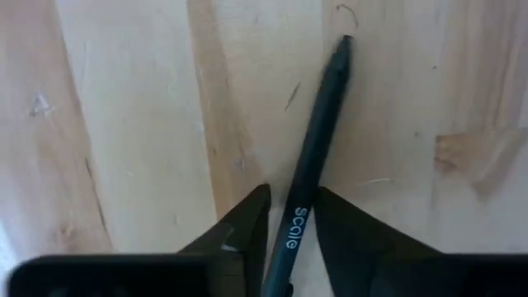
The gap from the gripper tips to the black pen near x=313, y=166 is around 21 millimeters.
